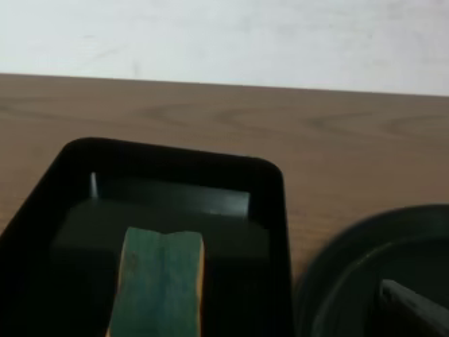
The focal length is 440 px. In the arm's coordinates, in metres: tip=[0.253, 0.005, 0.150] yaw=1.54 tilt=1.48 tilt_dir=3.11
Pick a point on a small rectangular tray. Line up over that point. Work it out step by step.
Small rectangular tray: at (31, 308)
Where the gripper would land: below the image
Error right in the image: about -0.077 m
Error up in the image: about 0.129 m
Image right, in the arm's axes = (cos(yaw), sin(yaw)) = (cos(1.54), sin(1.54)) = (0.031, 1.000)
Image up, in the arm's axes = (-sin(yaw), cos(yaw)) = (-1.000, 0.031)
Move = error right * image right + error up * image up = -0.077 * (0.031, 1.000) + 0.129 * (-1.000, 0.031) = (-0.131, -0.073) m
New position = tip + move = (0.253, 0.005) + (-0.131, -0.073) = (0.122, -0.068) m
Distance to move = sqrt((-0.131)^2 + (-0.073)^2) = 0.150 m
Already lined up (within 0.02 m)? 0.150 >= 0.02, so no
